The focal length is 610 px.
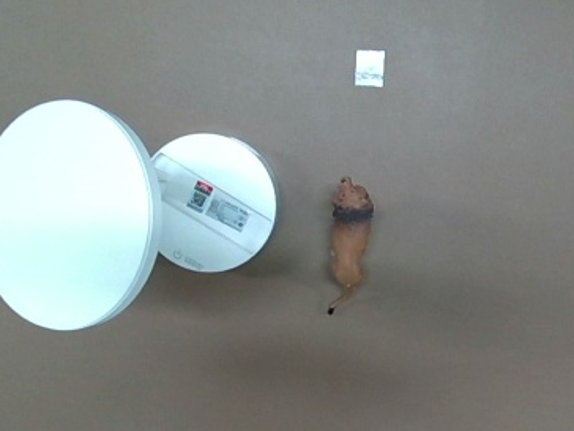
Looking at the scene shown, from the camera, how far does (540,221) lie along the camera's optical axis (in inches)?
21.08

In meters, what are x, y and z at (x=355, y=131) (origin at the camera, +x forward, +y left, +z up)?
(0.539, -0.060, 0.072)

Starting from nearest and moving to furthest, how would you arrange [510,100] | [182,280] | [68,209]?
[68,209]
[510,100]
[182,280]

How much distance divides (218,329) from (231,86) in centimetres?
21.9

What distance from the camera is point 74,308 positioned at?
30.9 centimetres

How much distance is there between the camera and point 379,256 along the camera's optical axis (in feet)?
1.808

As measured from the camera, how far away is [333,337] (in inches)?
22.18

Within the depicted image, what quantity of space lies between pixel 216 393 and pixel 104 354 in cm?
11.2

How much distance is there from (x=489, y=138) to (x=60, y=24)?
0.379 metres

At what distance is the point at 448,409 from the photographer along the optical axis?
563 millimetres

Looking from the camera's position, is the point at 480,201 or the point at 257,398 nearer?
the point at 480,201

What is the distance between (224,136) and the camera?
0.549m

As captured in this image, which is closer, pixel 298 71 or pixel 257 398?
pixel 298 71

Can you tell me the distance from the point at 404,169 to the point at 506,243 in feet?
0.379

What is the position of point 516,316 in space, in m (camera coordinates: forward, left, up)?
(0.547, -0.213, -0.093)

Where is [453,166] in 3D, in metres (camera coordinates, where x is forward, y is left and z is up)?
(0.536, -0.147, 0.043)

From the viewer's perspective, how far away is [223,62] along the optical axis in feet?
1.775

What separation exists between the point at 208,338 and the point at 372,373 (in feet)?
0.518

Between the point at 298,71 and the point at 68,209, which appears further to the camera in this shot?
the point at 298,71

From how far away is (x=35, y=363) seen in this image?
589 mm

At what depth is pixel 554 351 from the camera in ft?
1.799

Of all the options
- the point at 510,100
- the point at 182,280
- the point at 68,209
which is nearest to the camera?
the point at 68,209

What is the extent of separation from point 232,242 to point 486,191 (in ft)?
0.748
